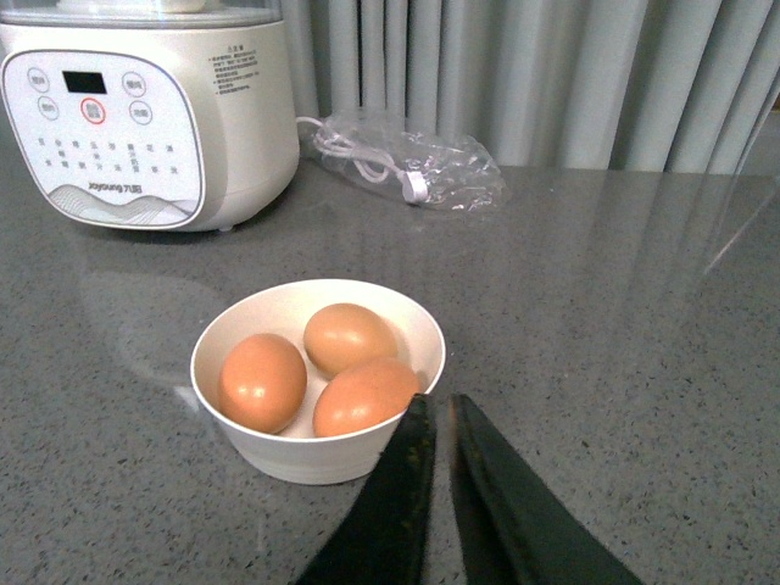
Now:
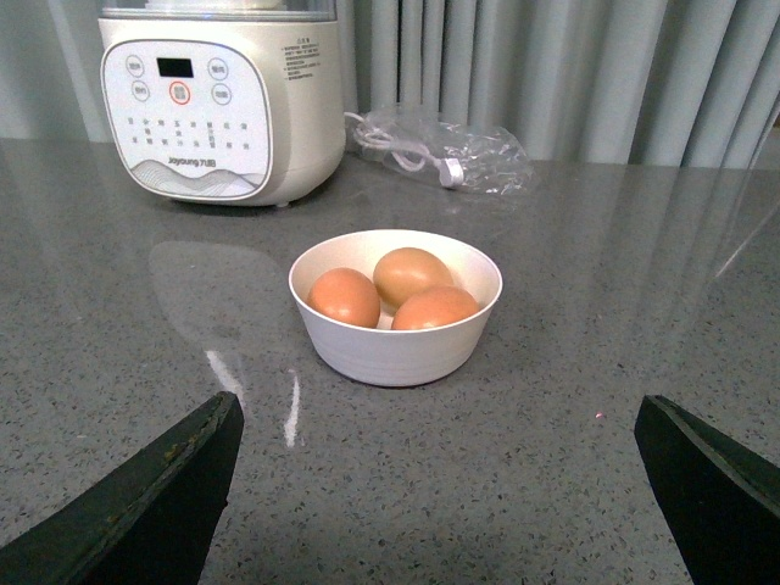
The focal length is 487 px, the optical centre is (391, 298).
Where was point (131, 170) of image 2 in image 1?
[48, 195]
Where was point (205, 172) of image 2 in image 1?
[130, 198]
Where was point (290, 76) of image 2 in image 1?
[221, 89]
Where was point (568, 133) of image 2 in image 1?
[545, 136]
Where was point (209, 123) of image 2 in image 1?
[129, 145]
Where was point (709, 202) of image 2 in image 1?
[693, 218]
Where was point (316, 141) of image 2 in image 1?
[258, 160]
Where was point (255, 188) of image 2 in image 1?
[188, 216]
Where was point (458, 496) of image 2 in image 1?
out of view
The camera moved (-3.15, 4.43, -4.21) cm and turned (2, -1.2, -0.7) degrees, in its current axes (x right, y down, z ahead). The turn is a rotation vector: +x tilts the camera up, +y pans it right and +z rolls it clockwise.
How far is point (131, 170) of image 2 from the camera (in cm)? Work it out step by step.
In image 1: (48, 195)
Lens distortion: small
Corrected for the turn = (48, 195) rotated by (-2, 1.2, 0.7) degrees = (66, 210)
Disparity in x = 66 - 131 = -65 px
Pixels from centre = 66 - 391 = -325 px
Depth = (focal length * move right - pixels from centre * move ahead) / disparity = (487 * (-3.15) - (-325) * (-4.21)) / (-65) = (-1534.05 - 1368.25) / (-65) = -2902.3 / (-65) = 44.7 cm
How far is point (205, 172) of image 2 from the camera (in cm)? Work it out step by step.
In image 1: (130, 198)
Lens distortion: small
Corrected for the turn = (130, 198) rotated by (-2, 1.2, 0.7) degrees = (146, 214)
Disparity in x = 146 - 205 = -59 px
Pixels from centre = 146 - 391 = -245 px
Depth = (focal length * move right - pixels from centre * move ahead) / disparity = (487 * (-3.15) - (-245) * (-4.21)) / (-59) = (-1534.05 - 1031.45) / (-59) = -2565.5 / (-59) = 43.5 cm
